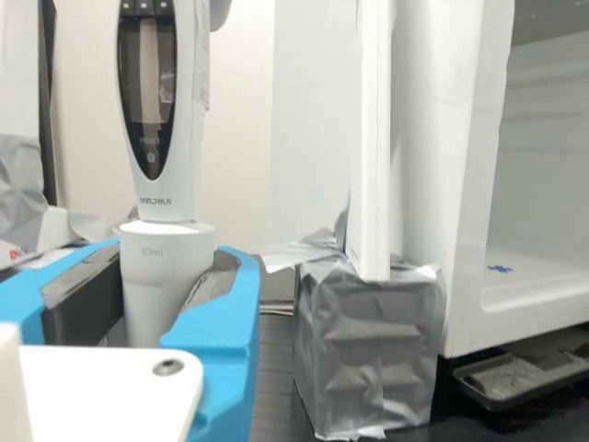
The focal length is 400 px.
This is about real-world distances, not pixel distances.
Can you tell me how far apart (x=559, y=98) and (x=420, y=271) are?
14.93 inches

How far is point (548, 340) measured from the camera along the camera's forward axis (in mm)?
395

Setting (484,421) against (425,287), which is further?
(484,421)

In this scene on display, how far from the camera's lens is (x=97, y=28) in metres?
1.012

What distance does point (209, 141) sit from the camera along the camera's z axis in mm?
1094

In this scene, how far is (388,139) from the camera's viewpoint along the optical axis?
0.279m

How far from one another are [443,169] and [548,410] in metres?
0.208

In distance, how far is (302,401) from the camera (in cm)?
33.2

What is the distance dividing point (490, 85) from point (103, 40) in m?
1.026

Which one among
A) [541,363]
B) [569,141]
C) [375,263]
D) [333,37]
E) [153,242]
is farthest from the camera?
[569,141]

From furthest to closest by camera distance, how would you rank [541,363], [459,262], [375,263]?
[541,363], [459,262], [375,263]

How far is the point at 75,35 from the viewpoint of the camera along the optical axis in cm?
101.4

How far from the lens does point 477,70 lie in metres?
0.275

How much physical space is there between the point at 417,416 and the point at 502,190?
0.399 meters

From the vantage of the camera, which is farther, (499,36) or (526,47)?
(526,47)

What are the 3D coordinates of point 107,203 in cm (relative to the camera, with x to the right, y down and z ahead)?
(-51.5, -4.5, 109.2)

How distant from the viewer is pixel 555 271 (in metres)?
0.442

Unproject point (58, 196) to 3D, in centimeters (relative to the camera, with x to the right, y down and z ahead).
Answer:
(-63.9, -6.4, 108.2)

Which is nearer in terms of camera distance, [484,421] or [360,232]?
[360,232]

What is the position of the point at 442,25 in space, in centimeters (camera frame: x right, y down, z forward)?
(10.5, -14.3, 29.7)

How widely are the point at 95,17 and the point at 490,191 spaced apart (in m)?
1.073

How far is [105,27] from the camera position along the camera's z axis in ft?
3.318

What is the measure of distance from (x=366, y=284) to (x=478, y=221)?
0.102 m
